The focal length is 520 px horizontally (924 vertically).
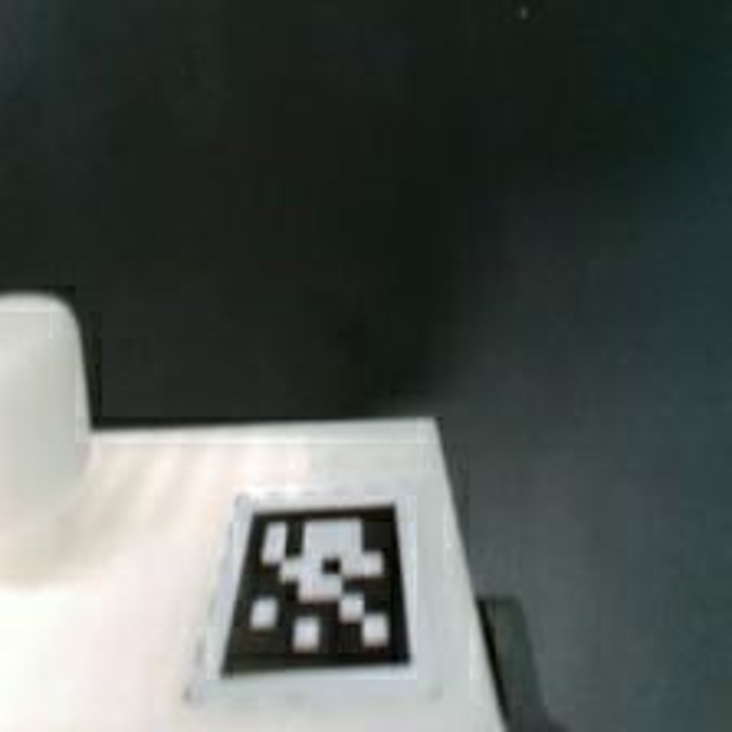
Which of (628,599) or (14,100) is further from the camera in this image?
(628,599)

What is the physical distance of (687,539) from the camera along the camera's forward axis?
0.115 m

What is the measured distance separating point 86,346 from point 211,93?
3.8 centimetres

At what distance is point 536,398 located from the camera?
4.28 inches

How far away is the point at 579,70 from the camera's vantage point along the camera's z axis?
9.8 cm

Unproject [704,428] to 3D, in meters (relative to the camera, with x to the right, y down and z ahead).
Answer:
(0.072, 0.008, 0.111)

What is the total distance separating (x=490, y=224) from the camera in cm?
10.2

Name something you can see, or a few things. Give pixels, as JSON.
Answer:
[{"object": "rounded white knob", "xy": [31, 425]}]

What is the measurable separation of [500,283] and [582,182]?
1.9 cm

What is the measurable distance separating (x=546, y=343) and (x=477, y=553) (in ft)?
0.097

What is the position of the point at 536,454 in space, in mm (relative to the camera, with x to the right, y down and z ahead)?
(36, 11, 111)

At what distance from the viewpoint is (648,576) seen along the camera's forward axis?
11.6 cm

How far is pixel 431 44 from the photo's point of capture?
0.317 feet

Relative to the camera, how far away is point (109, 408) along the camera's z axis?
106mm

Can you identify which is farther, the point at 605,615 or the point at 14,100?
the point at 605,615

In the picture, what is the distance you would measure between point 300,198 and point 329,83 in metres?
0.013

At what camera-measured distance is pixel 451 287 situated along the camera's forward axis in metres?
0.104
